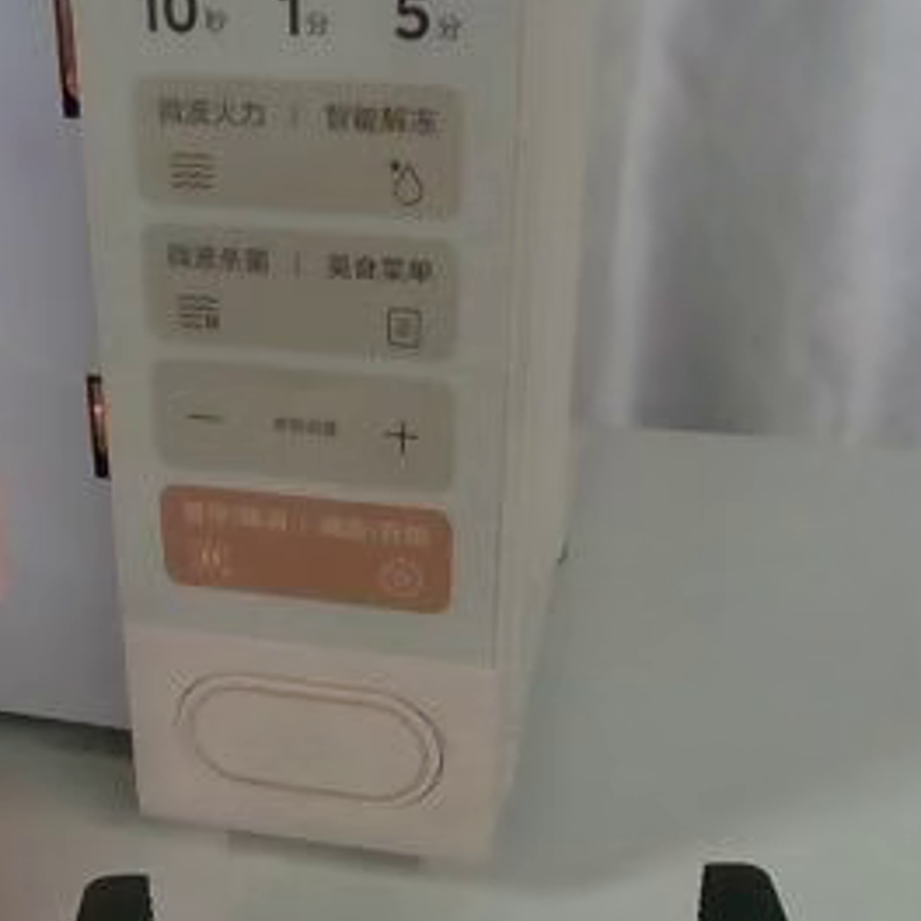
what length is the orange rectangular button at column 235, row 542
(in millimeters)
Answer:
Best guess, 57 millimeters.
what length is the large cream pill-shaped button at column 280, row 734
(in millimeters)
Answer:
Best guess, 56 millimeters.
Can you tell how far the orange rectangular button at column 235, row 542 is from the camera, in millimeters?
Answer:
I'd say 273 millimeters.
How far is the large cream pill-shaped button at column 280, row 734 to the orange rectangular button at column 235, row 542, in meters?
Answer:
The distance is about 0.046 meters.
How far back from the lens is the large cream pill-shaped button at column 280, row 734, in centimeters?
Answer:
29.1 centimeters.
